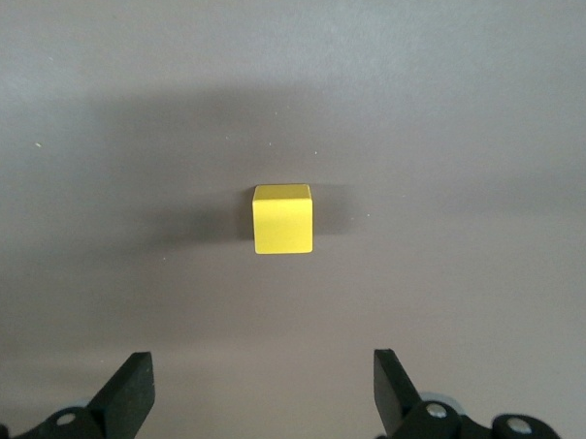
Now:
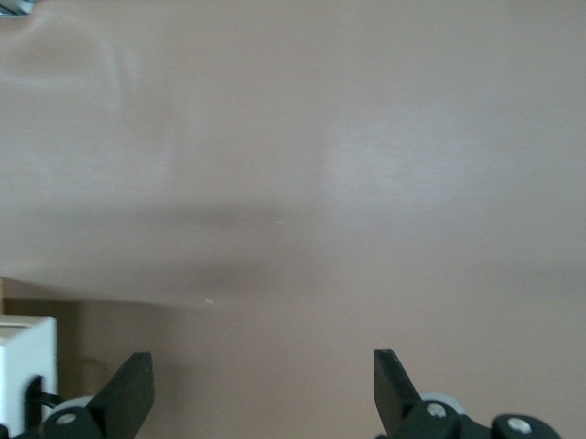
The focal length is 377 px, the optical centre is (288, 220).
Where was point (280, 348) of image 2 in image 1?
[88, 311]
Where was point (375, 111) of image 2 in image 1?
out of view
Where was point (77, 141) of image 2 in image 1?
out of view
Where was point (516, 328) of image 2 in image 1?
[390, 262]
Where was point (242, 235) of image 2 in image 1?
out of view
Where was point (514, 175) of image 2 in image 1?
[379, 40]
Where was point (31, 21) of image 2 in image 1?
out of view
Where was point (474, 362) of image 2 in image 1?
[339, 308]
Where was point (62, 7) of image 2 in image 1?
out of view
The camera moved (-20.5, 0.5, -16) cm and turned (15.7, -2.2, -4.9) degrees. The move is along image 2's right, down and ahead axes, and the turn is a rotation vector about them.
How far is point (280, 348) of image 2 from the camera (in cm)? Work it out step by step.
In image 1: (88, 311)
Lens distortion: small
With the camera's turn undone = (88, 311) rotated by (-15.7, 2.2, 4.9) degrees = (74, 408)
Parallax in x = 74 − 280 = -206 px
Pixels from centre = 74 − 288 = -214 px
Depth = (focal length × move right − pixels from centre × move ahead) ÷ parallax = (377 × (-20.5) − (-214) × (-16)) ÷ (-206) = (-7728.5 − 3424) ÷ (-206) = -11152.5 ÷ (-206) = 54.1 cm
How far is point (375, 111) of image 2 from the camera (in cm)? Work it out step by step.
In image 1: out of view, so can't triangulate
Estimated depth ≈ 50.3 cm
